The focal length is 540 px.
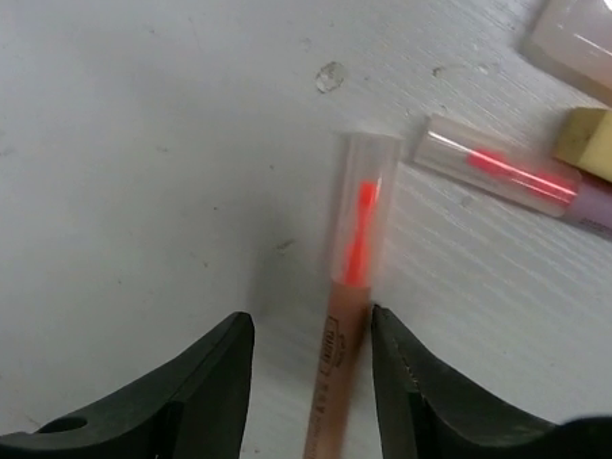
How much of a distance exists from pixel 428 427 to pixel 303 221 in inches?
3.16

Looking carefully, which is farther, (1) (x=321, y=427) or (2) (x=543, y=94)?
(1) (x=321, y=427)

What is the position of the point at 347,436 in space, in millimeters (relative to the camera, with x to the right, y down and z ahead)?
(12, 62, 158)

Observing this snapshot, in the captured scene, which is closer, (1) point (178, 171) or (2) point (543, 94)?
(2) point (543, 94)

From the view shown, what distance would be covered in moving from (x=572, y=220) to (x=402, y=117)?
0.162ft

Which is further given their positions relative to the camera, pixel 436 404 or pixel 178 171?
pixel 178 171

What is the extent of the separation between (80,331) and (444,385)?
0.391ft

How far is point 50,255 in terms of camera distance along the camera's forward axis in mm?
159

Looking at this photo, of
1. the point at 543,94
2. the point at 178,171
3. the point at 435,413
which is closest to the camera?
the point at 435,413

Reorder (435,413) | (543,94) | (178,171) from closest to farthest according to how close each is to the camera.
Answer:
1. (435,413)
2. (543,94)
3. (178,171)

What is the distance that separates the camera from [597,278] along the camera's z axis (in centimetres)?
13.3

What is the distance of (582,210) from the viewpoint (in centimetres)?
12.3

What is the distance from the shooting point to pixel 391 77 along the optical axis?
0.130 m

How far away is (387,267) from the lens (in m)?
0.142

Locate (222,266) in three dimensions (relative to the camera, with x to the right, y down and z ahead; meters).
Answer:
(-0.023, 0.010, 0.151)

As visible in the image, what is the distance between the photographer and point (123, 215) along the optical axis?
15.2 centimetres

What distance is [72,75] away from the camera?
0.474 ft

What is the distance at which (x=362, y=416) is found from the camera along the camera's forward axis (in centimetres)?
15.5

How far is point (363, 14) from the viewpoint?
12.8cm

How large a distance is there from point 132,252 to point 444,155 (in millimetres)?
90

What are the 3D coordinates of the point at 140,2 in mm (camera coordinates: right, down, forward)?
(-41, -56, 137)

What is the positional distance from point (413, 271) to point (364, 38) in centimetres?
6.0

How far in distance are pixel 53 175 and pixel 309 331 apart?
0.084 m
